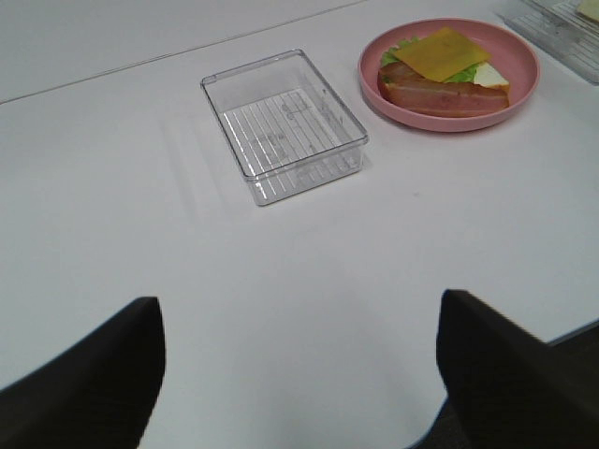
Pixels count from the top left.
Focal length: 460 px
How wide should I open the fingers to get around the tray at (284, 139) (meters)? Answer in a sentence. The real-world width of the tray at (284, 139) is close to 0.137 m.
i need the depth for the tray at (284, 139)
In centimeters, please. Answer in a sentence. Measured from the camera, the tray at (284, 139) is 54.2 cm away.
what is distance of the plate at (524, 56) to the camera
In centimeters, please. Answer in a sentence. The z-distance from the camera to the plate at (524, 56) is 56.0 cm.
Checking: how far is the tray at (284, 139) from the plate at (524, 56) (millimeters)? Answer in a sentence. The estimated distance from the plate at (524, 56) to the tray at (284, 139) is 306 mm.
